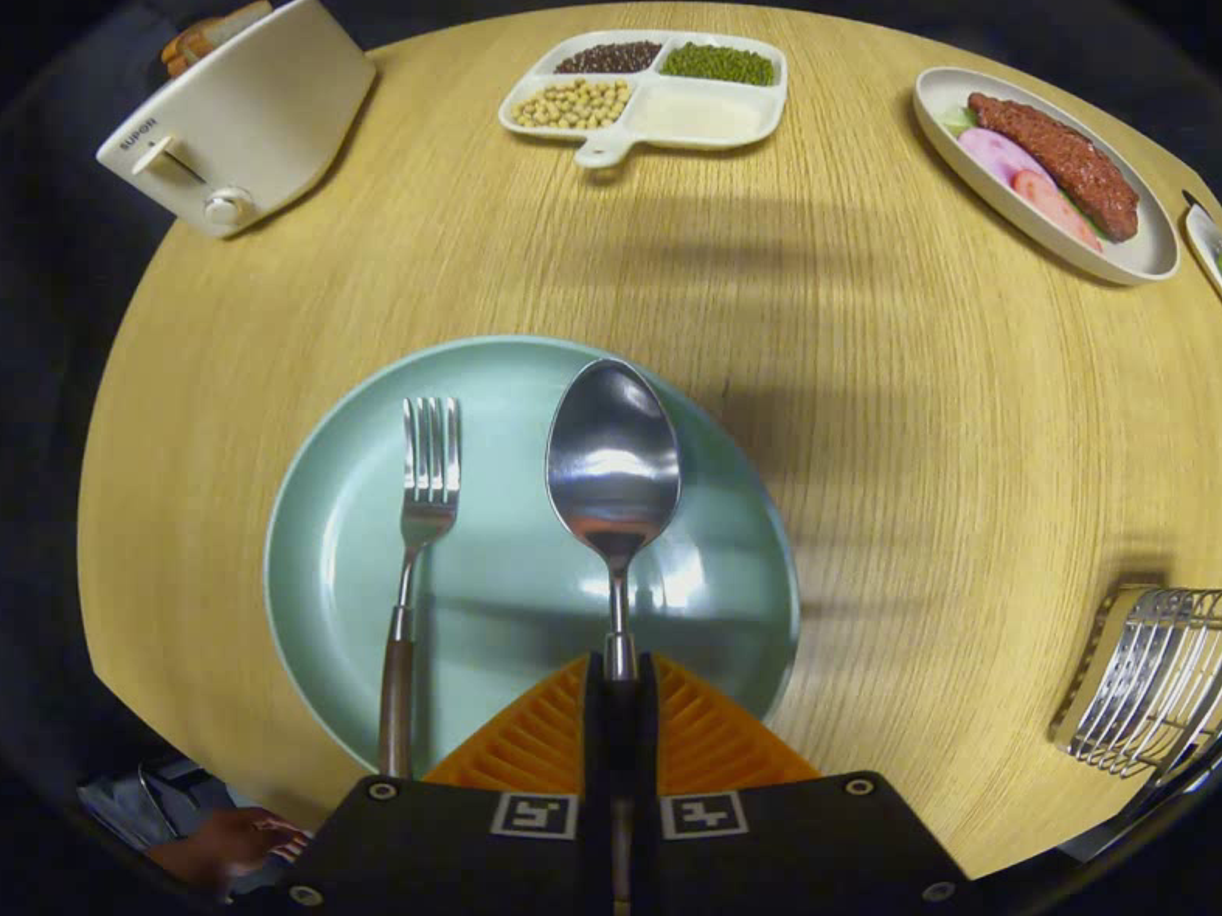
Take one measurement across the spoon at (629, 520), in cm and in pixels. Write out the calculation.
Actual size ≈ 3.3 cm
Opposite edges: (561, 520), (670, 520)
Size in the image = 670 - 561 = 109 px
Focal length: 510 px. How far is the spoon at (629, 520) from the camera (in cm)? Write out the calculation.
Depth = focal length * actual size / size in the image = 510 * 3.3 / 109 = 15.4 cm
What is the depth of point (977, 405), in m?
0.178
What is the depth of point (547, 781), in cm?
7.7
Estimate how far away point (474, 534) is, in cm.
18.7
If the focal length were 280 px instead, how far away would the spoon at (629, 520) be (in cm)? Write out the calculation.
Depth = focal length * actual size / size in the image = 280 * 3.3 / 109 = 8.5 cm
